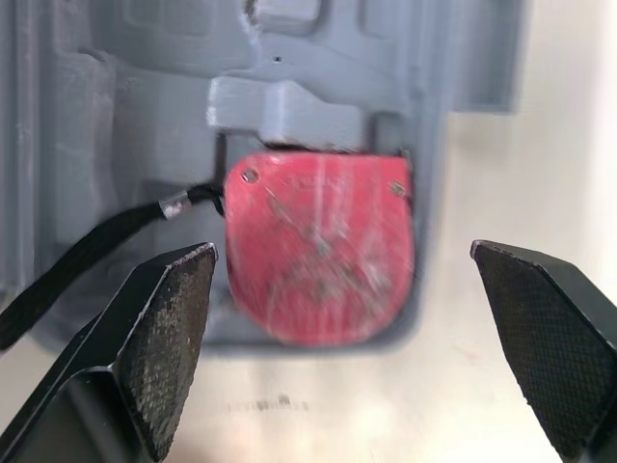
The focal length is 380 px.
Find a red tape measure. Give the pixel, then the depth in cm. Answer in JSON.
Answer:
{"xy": [320, 256], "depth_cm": 10.8}

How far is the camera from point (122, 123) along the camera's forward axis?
10.6 centimetres

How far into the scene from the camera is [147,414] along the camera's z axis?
61 mm

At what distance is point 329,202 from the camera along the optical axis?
0.364 ft

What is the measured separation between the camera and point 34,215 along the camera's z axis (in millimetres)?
100

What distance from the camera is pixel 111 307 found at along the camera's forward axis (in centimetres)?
6.3

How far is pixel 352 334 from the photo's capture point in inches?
4.34

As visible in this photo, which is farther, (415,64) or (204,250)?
(415,64)

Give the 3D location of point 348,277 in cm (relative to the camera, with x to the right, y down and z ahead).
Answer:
(1.2, 1.3, 11.0)

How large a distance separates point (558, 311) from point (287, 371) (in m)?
0.093

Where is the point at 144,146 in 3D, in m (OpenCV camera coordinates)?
(-0.048, -0.025, 0.109)

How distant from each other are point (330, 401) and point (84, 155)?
0.116 meters

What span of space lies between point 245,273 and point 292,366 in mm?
48

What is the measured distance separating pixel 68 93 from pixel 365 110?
8.5 centimetres

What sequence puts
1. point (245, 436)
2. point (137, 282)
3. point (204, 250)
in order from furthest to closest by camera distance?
point (245, 436), point (204, 250), point (137, 282)

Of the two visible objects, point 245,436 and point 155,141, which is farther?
point 245,436

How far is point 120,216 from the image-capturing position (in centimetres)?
10.8

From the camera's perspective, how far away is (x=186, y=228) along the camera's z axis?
0.115 m
